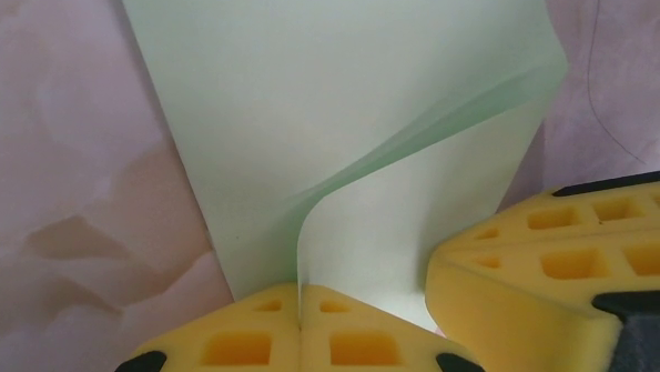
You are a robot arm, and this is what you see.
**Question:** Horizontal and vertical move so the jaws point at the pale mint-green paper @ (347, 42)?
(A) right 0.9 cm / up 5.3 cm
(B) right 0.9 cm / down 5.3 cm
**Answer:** (A) right 0.9 cm / up 5.3 cm

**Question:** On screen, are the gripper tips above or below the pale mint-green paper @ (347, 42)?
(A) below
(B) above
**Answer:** (A) below

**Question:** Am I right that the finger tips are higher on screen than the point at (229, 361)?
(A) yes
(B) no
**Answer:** (A) yes

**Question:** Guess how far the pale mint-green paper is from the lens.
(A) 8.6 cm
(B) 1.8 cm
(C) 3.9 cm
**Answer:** (A) 8.6 cm

